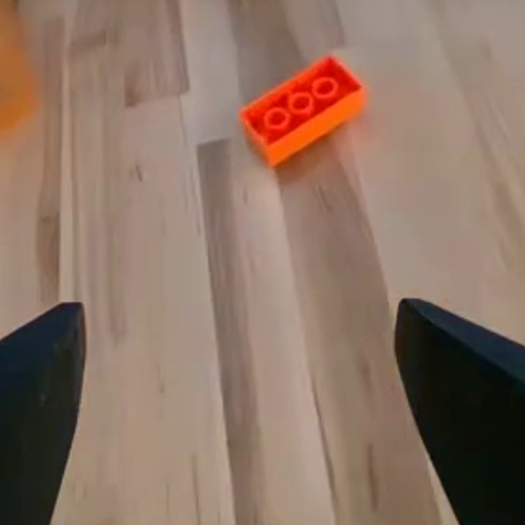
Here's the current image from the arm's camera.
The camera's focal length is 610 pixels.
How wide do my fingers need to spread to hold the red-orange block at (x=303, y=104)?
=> 3.7 centimetres
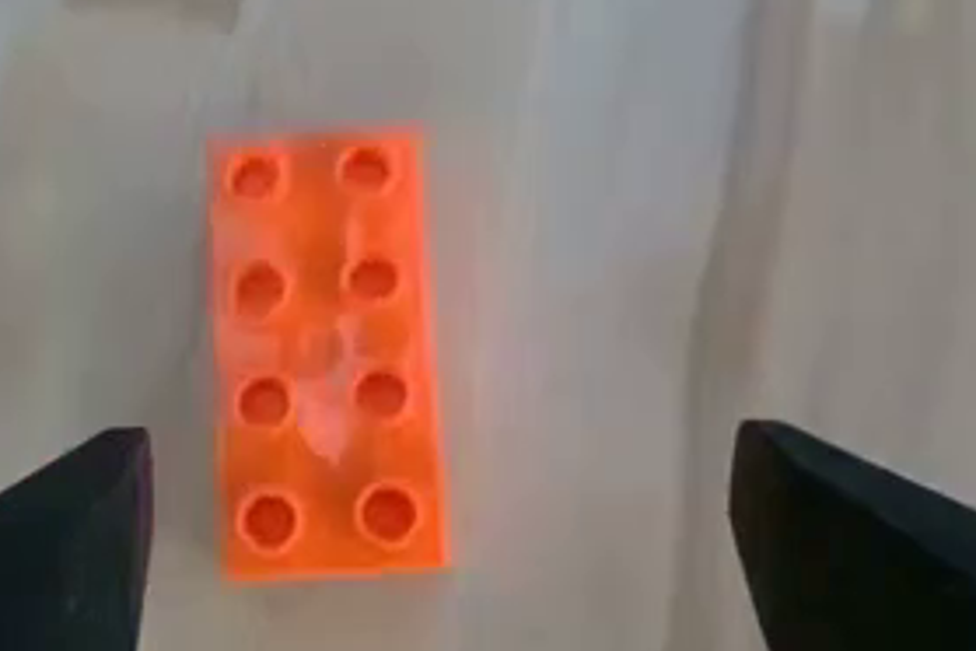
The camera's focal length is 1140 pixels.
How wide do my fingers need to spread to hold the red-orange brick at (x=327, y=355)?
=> 3.2 centimetres
